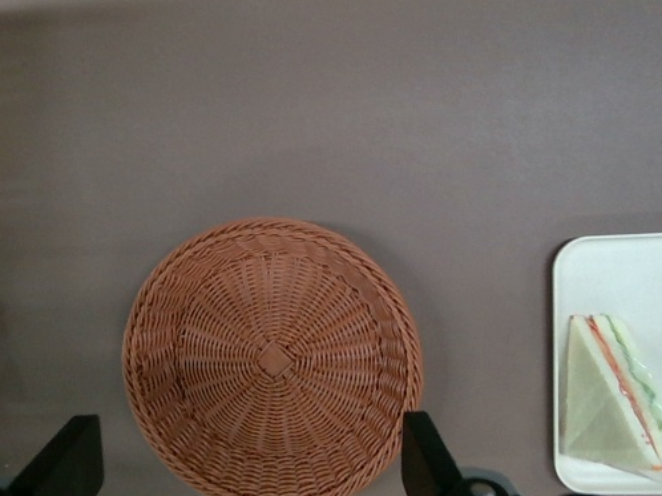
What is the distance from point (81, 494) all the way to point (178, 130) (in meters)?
0.46

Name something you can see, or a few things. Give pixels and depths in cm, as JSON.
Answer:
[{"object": "sandwich", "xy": [618, 395], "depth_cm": 50.4}, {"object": "reddish-brown wicker basket", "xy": [273, 362], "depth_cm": 54.0}]

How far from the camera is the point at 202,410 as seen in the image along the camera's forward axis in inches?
21.58

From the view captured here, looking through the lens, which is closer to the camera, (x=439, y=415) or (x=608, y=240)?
(x=608, y=240)

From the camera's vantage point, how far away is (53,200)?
554 mm

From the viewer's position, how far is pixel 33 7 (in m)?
0.54

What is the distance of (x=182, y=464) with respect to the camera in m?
0.51

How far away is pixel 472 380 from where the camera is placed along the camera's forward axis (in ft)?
1.77

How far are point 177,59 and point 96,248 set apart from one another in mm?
220

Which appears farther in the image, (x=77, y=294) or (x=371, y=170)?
(x=77, y=294)

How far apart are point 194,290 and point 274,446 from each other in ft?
0.61

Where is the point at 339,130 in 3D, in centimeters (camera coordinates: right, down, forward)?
(0.8, -11.9, 52.4)

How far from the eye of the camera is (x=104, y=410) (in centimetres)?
57.3

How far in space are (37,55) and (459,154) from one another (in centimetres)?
45.6

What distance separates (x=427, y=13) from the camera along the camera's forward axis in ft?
1.67

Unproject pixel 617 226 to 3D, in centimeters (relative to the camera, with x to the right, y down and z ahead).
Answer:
(28.2, -2.1, 51.4)

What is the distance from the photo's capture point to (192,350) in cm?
54.4
